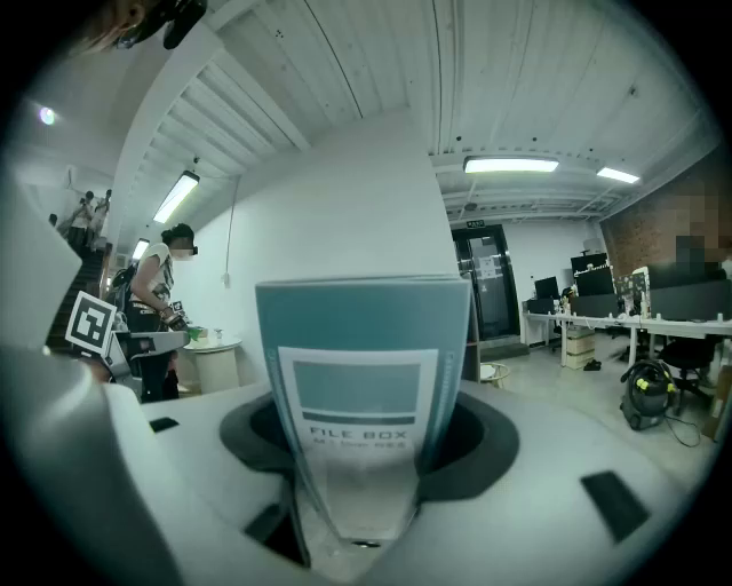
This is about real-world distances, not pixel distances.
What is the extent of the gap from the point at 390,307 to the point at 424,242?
0.981 m

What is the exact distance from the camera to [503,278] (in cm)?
305.0

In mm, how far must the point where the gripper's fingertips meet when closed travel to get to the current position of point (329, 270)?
1019

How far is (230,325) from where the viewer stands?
4.380 feet

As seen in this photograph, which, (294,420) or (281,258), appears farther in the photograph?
(281,258)

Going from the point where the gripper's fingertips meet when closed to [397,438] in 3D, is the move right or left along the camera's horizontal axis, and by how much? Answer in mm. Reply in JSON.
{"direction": "right", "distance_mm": 21}

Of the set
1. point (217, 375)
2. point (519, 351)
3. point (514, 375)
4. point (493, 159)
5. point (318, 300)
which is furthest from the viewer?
point (519, 351)

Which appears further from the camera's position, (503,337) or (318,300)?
(503,337)

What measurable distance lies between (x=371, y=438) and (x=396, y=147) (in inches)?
58.60

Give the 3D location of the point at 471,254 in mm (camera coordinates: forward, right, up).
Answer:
(3259, 2212, 766)

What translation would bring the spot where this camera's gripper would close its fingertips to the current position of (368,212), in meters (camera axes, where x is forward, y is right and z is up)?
(0.937, 0.023, 0.555)

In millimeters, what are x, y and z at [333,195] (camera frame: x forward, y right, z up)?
(1127, -234, 684)

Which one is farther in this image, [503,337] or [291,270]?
[503,337]

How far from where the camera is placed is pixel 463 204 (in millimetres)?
2379

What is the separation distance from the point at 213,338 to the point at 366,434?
6.037 feet

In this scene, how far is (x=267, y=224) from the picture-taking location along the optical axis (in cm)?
128.7

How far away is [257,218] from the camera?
1333 mm

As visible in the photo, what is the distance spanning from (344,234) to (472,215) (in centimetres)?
295.2

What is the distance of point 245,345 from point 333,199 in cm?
137.2

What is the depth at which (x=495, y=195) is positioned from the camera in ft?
6.971

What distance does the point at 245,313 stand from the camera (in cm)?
128.4

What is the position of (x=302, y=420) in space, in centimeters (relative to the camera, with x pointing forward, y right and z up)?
(6.3, -2.8, -5.7)

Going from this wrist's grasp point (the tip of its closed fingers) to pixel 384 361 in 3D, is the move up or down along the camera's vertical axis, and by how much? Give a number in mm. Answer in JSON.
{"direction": "up", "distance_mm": 29}

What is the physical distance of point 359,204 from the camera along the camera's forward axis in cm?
106.5

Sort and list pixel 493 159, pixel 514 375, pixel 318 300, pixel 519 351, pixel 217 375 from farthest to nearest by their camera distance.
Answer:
pixel 519 351 > pixel 514 375 > pixel 493 159 > pixel 217 375 > pixel 318 300

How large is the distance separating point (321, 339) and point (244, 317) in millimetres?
1609

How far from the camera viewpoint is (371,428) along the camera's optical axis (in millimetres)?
61
